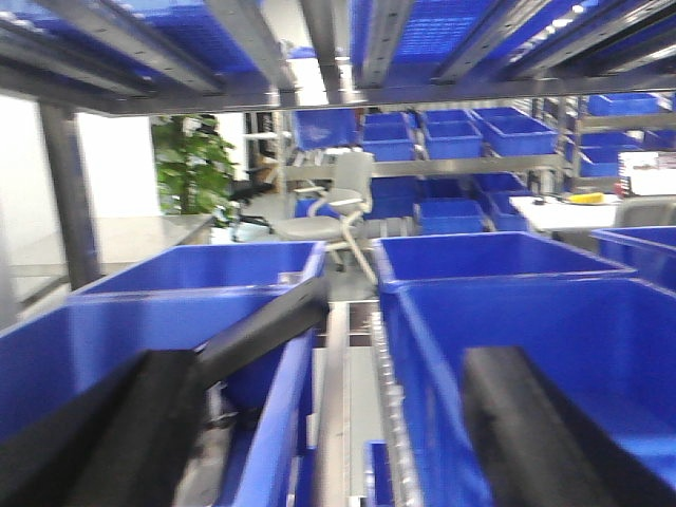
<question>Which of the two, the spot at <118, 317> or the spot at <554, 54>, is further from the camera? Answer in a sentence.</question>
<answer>Between the spot at <118, 317> and the spot at <554, 54>, the one lying at greater depth is the spot at <554, 54>.</answer>
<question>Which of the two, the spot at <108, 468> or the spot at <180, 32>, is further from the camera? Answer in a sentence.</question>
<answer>Between the spot at <108, 468> and the spot at <180, 32>, the one lying at greater depth is the spot at <180, 32>.</answer>
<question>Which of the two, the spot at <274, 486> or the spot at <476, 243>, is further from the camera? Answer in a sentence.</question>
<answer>Between the spot at <274, 486> and the spot at <476, 243>, the one lying at greater depth is the spot at <476, 243>.</answer>
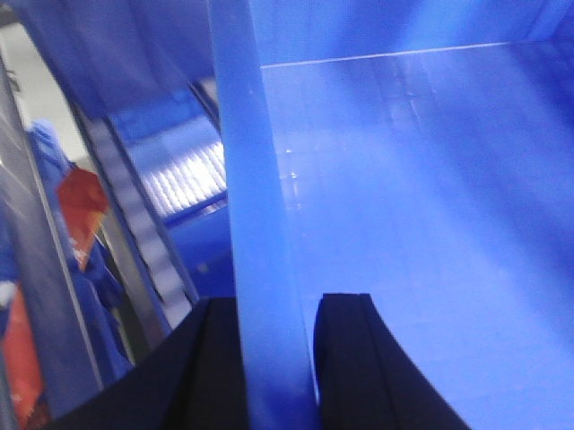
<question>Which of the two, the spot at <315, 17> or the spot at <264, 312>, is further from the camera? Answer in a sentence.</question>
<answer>Between the spot at <315, 17> and the spot at <264, 312>, the one lying at greater depth is the spot at <315, 17>.</answer>
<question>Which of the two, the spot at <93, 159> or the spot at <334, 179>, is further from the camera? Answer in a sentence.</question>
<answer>Between the spot at <93, 159> and the spot at <334, 179>, the one lying at greater depth is the spot at <93, 159>.</answer>
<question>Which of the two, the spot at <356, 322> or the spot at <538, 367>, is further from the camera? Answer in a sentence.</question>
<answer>Between the spot at <356, 322> and the spot at <538, 367>, the one lying at greater depth is the spot at <538, 367>.</answer>
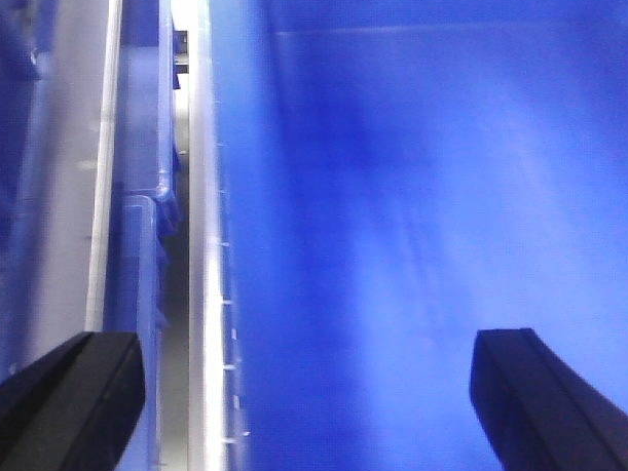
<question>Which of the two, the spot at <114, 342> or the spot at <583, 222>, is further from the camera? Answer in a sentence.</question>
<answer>Between the spot at <114, 342> and the spot at <583, 222>, the one lying at greater depth is the spot at <583, 222>.</answer>
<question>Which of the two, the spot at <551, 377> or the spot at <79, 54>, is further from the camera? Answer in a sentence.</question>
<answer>Between the spot at <551, 377> and the spot at <79, 54>, the one lying at greater depth is the spot at <79, 54>.</answer>
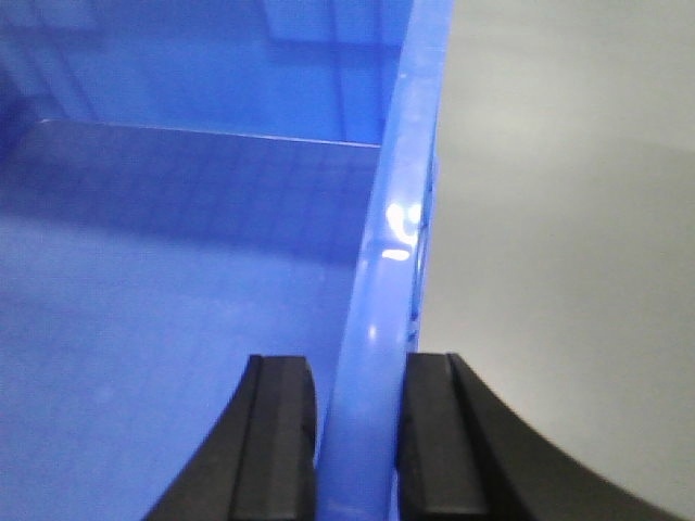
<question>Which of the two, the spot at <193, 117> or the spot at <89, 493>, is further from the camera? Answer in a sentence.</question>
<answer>Between the spot at <193, 117> and the spot at <89, 493>, the one lying at greater depth is the spot at <193, 117>.</answer>
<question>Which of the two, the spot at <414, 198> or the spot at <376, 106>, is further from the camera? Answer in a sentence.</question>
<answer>Between the spot at <414, 198> and the spot at <376, 106>, the one lying at greater depth is the spot at <376, 106>.</answer>
